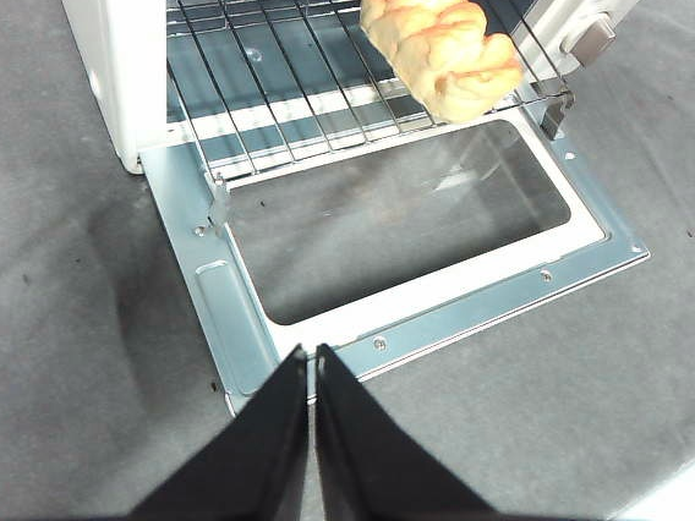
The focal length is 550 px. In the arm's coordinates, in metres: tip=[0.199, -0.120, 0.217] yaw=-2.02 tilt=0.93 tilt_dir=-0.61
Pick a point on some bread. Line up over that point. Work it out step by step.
Bread: pixel (419, 18)
Going straight down, the gripper lands at: (238, 485)
Error right in the picture ≈ 0.074 m
Error up in the picture ≈ 0.224 m
Picture right, in the arm's axes = (cos(yaw), sin(yaw)) = (cos(-2.02), sin(-2.02)) = (-0.434, -0.901)
Picture up, in the arm's axes = (-sin(yaw), cos(yaw)) = (0.901, -0.434)
Move = error right * picture right + error up * picture up = 0.074 * (-0.434, -0.901) + 0.224 * (0.901, -0.434) = (0.170, -0.164) m
Target = tip + move = (0.199, -0.120) + (0.170, -0.164) = (0.369, -0.284) m
Distance to move = sqrt(0.170^2 + (-0.164)^2) = 0.236 m
Lined up before moving (within 0.02 m)? 0.236 >= 0.02, so no
